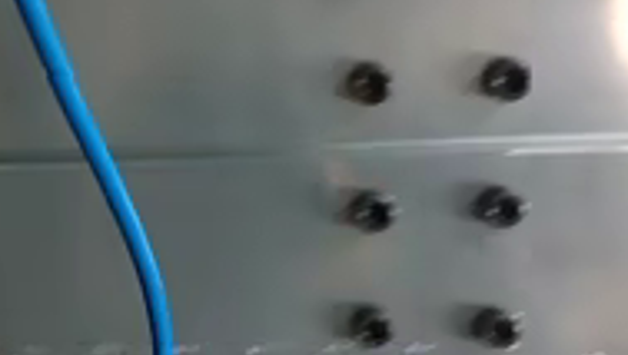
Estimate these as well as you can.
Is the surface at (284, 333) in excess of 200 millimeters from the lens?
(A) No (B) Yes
B
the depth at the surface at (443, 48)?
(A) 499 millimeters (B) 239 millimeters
B
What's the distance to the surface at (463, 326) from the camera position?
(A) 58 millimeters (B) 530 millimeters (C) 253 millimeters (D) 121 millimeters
C
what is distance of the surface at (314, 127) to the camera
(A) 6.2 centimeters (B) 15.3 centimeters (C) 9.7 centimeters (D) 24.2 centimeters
D
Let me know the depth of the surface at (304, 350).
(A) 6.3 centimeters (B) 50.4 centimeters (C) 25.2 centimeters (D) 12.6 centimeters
C
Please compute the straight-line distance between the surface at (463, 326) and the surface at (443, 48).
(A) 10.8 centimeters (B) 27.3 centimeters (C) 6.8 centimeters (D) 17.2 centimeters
C
